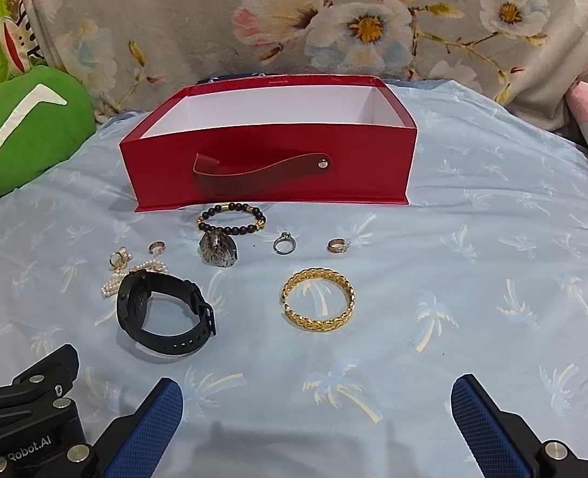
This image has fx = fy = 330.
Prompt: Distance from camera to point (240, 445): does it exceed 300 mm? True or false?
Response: False

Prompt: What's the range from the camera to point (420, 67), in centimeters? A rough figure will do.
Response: Approx. 63 cm

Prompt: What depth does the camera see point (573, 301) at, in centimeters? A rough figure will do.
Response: Approx. 24 cm

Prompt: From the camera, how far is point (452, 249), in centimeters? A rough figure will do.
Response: Approx. 30 cm

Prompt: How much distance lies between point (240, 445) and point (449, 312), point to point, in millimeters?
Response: Approx. 186 mm

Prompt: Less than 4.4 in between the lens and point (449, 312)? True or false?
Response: False

